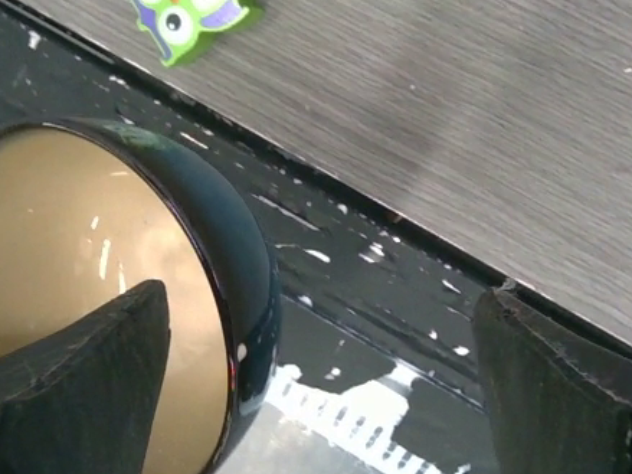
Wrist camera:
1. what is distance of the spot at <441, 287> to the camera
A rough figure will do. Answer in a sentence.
I'd say 312mm.
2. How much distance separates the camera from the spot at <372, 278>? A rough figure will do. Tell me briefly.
Roughly 322mm from the viewpoint.
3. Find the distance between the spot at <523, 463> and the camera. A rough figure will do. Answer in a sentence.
The camera is 112mm from the spot at <523, 463>.
